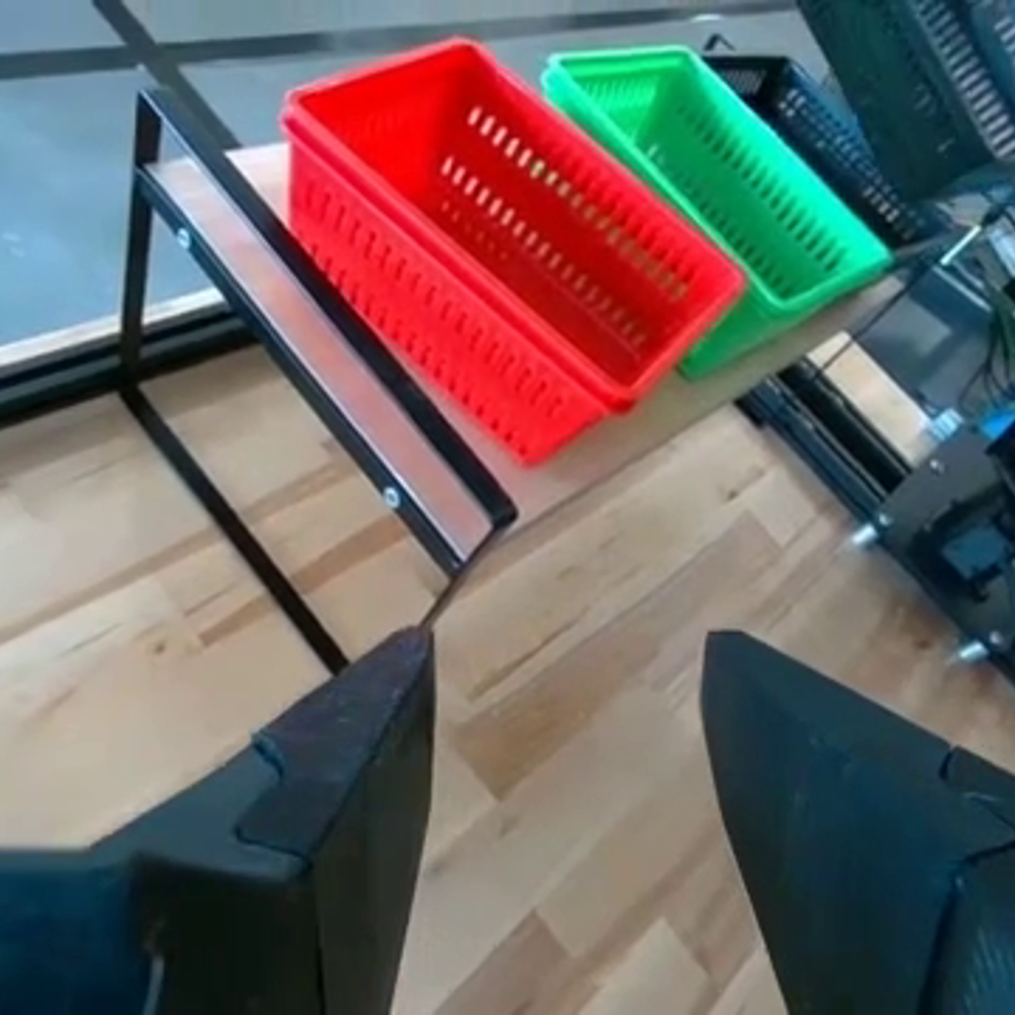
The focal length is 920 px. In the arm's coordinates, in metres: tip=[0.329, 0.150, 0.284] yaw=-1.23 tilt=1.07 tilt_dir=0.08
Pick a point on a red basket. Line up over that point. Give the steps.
Red basket: at (497, 241)
Spot straight below the gripper: below the image
Offset right in the image ≈ 0.042 m
Offset up in the image ≈ 0.267 m
Image right, in the arm's axes = (cos(yaw), sin(yaw)) = (cos(-1.23), sin(-1.23)) = (0.334, -0.942)
Image up, in the arm's axes = (-sin(yaw), cos(yaw)) = (0.942, 0.334)
Move = offset right * image right + offset up * image up = 0.042 * (0.334, -0.942) + 0.267 * (0.942, 0.334) = (0.266, 0.050) m
Target = tip + move = (0.329, 0.150) + (0.266, 0.050) = (0.595, 0.200) m
Length of the move = sqrt(0.266^2 + 0.050^2) = 0.271 m
Lined up before moving (within 0.02 m)? 0.271 >= 0.02, so no
